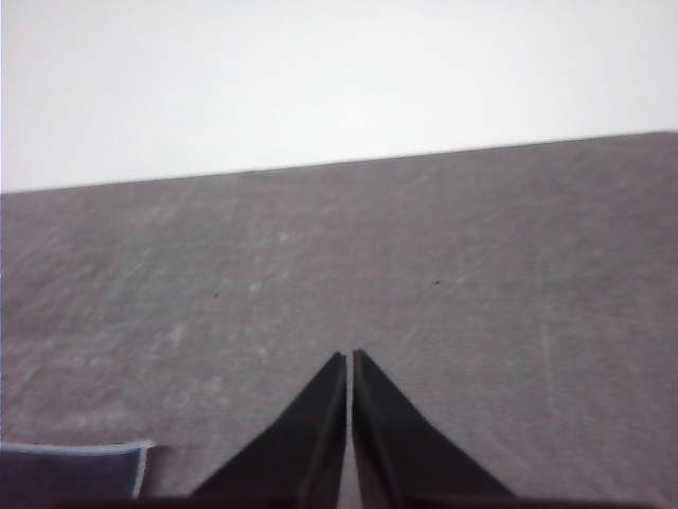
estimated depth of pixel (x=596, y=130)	0.670 m
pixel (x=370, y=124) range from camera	0.687 m
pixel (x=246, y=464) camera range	0.074 m
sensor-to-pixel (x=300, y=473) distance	0.072 m
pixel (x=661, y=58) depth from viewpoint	0.612 m
